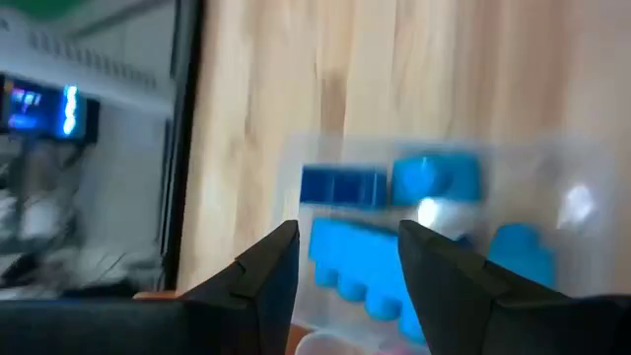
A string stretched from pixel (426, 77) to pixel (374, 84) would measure 4.7 cm.
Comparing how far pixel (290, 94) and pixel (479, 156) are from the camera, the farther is pixel (290, 94).
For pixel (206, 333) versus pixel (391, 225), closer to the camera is pixel (206, 333).
